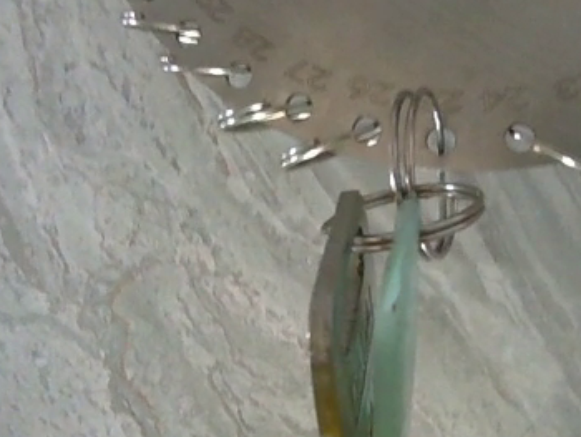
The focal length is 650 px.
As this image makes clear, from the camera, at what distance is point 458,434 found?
0.426 feet

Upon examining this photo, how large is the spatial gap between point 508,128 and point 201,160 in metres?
0.066

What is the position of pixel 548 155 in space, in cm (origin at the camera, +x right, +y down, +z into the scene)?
(4.2, -1.0, 10.2)

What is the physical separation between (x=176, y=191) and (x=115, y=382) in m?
0.049

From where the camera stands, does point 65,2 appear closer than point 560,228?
No

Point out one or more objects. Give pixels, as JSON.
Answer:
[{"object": "keyring disc", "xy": [510, 17]}, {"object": "keys", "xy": [361, 349]}, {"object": "split ring", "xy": [419, 208]}]

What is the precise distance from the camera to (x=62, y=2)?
0.150 metres

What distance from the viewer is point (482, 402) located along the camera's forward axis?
0.418 feet

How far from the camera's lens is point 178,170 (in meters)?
0.145

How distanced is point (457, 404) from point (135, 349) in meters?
0.074

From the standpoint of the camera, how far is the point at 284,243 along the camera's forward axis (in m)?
0.138

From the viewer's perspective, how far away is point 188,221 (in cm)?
14.6

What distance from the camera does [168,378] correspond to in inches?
5.98

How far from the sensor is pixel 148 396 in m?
0.154

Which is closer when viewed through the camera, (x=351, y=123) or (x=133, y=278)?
(x=351, y=123)

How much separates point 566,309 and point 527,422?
0.025 meters

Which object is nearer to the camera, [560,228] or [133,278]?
[560,228]

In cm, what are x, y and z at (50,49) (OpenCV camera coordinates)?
(-5.2, -3.7, 15.2)
